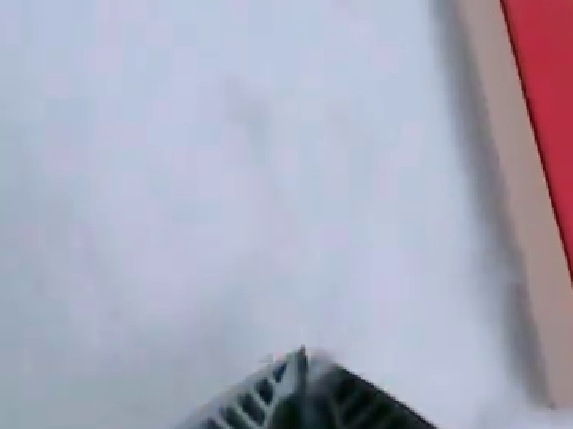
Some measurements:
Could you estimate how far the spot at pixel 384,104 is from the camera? It's about 6.5 in away.
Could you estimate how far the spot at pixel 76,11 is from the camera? It's about 7.5 in away.
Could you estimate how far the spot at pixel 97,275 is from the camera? It's about 6.4 in away.
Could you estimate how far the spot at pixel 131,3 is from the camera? It's about 7.4 in away.
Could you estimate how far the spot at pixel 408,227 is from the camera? It's about 6.1 in away.
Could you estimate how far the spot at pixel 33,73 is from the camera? It's about 7.3 in away.
